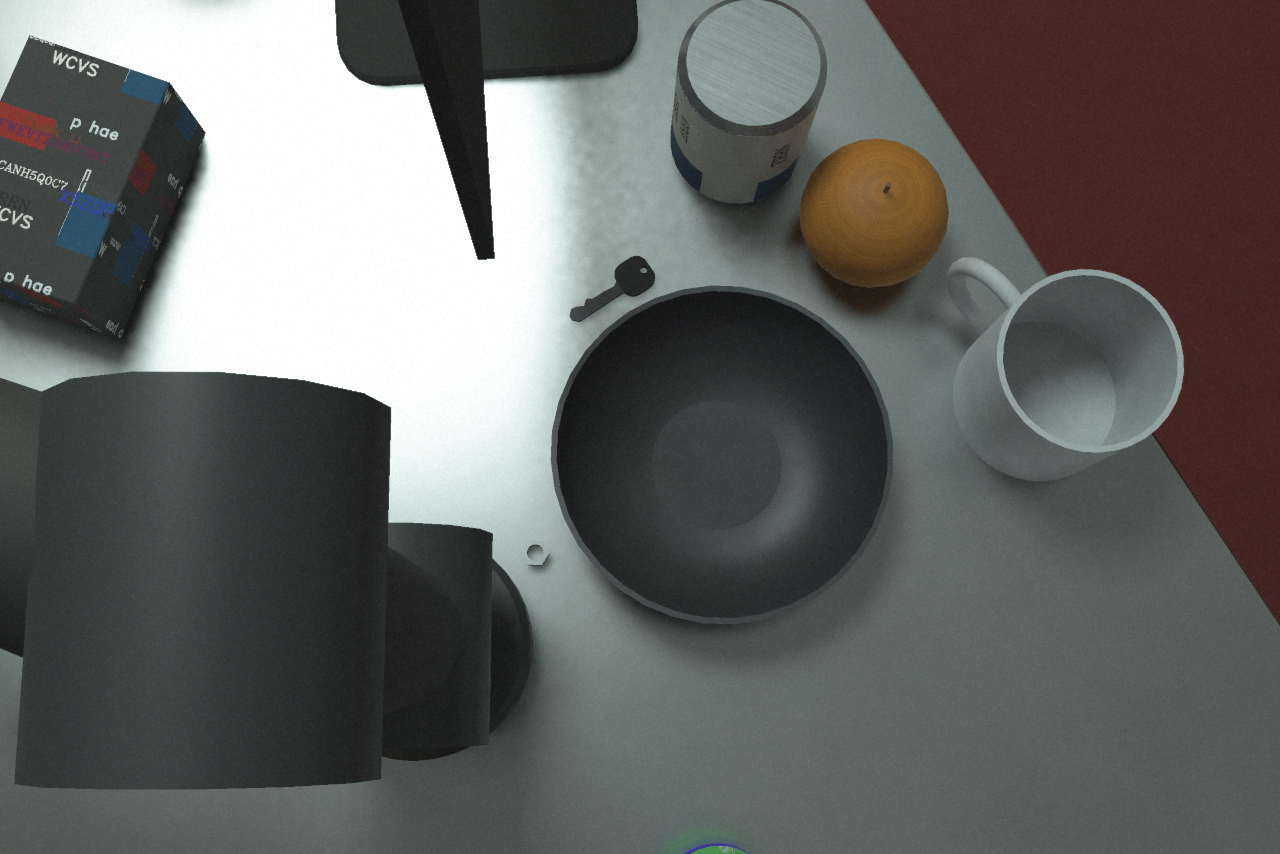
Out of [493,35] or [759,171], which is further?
[493,35]

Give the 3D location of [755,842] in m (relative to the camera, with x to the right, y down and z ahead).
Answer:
(0.060, 0.215, 0.784)

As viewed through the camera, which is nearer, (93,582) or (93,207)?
(93,582)

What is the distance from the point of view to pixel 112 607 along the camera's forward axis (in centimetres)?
34.6

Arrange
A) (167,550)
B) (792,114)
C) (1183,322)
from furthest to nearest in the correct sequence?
(1183,322) > (792,114) > (167,550)

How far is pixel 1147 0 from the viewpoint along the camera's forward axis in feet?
5.605

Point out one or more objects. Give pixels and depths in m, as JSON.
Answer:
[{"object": "key", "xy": [623, 284], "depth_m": 0.833}, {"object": "box", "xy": [87, 182], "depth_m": 0.766}]

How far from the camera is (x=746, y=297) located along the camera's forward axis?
79.1 centimetres

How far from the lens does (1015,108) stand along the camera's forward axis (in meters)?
1.683

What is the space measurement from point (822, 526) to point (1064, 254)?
961 millimetres

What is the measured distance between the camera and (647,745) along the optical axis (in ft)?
2.598

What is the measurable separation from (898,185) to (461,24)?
28.3 centimetres

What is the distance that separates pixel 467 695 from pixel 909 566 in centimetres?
26.9

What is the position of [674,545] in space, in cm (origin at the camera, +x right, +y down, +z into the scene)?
(1.8, 6.3, 80.5)

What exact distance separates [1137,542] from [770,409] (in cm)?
21.0

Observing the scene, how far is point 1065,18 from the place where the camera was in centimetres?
170.3

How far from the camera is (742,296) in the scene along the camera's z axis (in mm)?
791

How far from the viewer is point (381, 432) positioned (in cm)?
39.1
